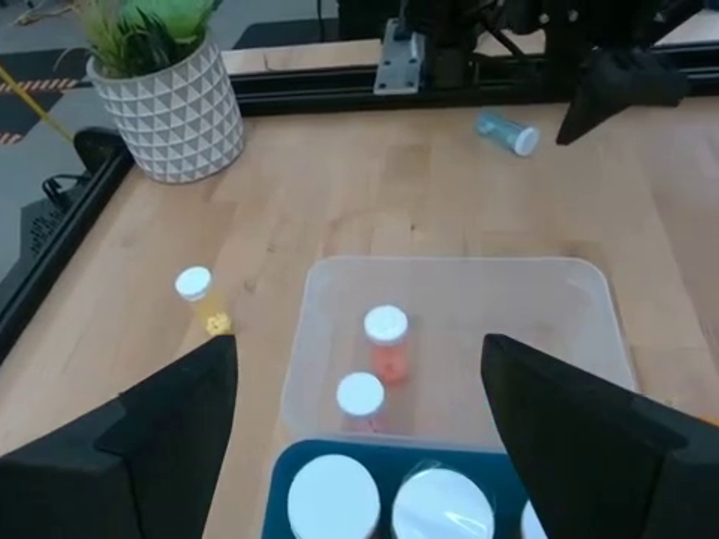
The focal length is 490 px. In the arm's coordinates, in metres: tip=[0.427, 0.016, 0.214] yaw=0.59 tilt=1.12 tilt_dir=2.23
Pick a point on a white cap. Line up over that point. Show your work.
White cap: at (333, 493)
Going straight down, the gripper lands: below the picture
Offset right in the picture ~ -0.026 m
Offset up in the picture ~ 0.024 m
Picture right, in the arm's axes = (cos(yaw), sin(yaw)) = (cos(0.59), sin(0.59)) = (0.831, 0.556)
Picture up, in the arm's axes = (-sin(yaw), cos(yaw)) = (-0.556, 0.831)
Move = offset right * picture right + offset up * picture up = -0.026 * (0.831, 0.556) + 0.024 * (-0.556, 0.831) = (-0.035, 0.005) m
Target = tip + move = (0.427, 0.016) + (-0.035, 0.005) = (0.392, 0.021) m
Distance to move = sqrt((-0.035)**2 + 0.005**2) = 0.035 m
Already lined up (within 0.02 m)? 0.035 >= 0.02, so no
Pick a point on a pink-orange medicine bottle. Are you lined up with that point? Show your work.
Pink-orange medicine bottle: at (385, 319)
Going straight down, the gripper lands: below the picture
Offset right in the picture ~ 0.009 m
Offset up in the picture ~ 0.124 m
Picture right, in the arm's axes = (cos(yaw), sin(yaw)) = (cos(0.59), sin(0.59)) = (0.831, 0.556)
Picture up, in the arm's axes = (-sin(yaw), cos(yaw)) = (-0.556, 0.831)
Move = offset right * picture right + offset up * picture up = 0.009 * (0.831, 0.556) + 0.124 * (-0.556, 0.831) = (-0.061, 0.108) m
Target = tip + move = (0.427, 0.016) + (-0.061, 0.108) = (0.366, 0.124) m
Distance to move = sqrt((-0.061)**2 + 0.108**2) = 0.124 m
Lined up (within 0.02 m)? 0.124 >= 0.02, so no
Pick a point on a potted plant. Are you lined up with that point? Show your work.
Potted plant: at (156, 66)
Going straight down, the gripper lands: below the picture
Offset right in the picture ~ -0.171 m
Offset up in the picture ~ 0.381 m
Picture right, in the arm's axes = (cos(yaw), sin(yaw)) = (cos(0.59), sin(0.59)) = (0.831, 0.556)
Picture up, in the arm's axes = (-sin(yaw), cos(yaw)) = (-0.556, 0.831)
Move = offset right * picture right + offset up * picture up = -0.171 * (0.831, 0.556) + 0.381 * (-0.556, 0.831) = (-0.354, 0.222) m
Target = tip + move = (0.427, 0.016) + (-0.354, 0.222) = (0.073, 0.238) m
Distance to move = sqrt((-0.354)**2 + 0.222**2) = 0.418 m
Lined up (within 0.02 m)? 0.418 >= 0.02, so no
